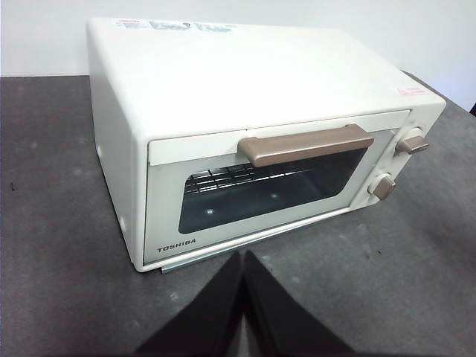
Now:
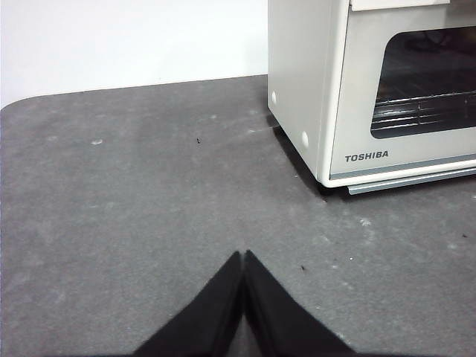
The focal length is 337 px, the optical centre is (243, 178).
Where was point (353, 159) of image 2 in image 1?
[165, 249]
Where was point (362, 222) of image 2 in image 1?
[171, 297]
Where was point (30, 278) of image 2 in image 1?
out of view
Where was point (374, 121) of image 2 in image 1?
[180, 225]
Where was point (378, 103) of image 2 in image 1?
[182, 214]
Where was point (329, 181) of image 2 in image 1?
[143, 267]
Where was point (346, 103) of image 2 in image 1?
[153, 219]
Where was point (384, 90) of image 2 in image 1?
[186, 207]
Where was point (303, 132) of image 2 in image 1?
[122, 216]
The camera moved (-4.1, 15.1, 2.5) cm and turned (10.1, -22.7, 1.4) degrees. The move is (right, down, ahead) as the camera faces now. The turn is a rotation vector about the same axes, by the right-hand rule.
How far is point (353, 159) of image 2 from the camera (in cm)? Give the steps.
In image 1: (165, 249)
Lens distortion: small
Corrected for the turn = (165, 249) rotated by (-10.1, 22.7, -1.4) degrees = (303, 314)
Shift in y = 314 − 159 = 155 px
Pixels from centre = 314 − 178 = 136 px
Depth = (focal length × move down − pixels from centre × move ahead) ÷ shift = (337 × 15.1 − 136 × 2.5) ÷ 155 = (5088.7 − 340) ÷ 155 = 4748.7 ÷ 155 = 30.6 cm
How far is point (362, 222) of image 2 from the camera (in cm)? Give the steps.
In image 1: (171, 297)
Lens distortion: small
Corrected for the turn = (171, 297) rotated by (-10.1, 22.7, -1.4) degrees = (310, 369)
Shift in y = 369 − 222 = 147 px
Pixels from centre = 369 − 178 = 191 px
Depth = (focal length × move down − pixels from centre × move ahead) ÷ shift = (337 × 15.1 − 191 × 2.5) ÷ 147 = (5088.7 − 477.5) ÷ 147 = 4611.2 ÷ 147 = 31.4 cm
